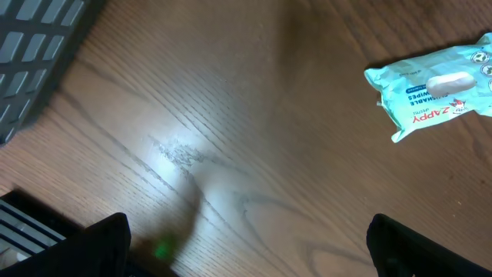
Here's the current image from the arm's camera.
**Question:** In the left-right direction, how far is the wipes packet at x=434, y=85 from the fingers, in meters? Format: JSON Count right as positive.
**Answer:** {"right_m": 0.181}

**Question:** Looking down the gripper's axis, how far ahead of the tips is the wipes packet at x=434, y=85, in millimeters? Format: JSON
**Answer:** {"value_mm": 167}

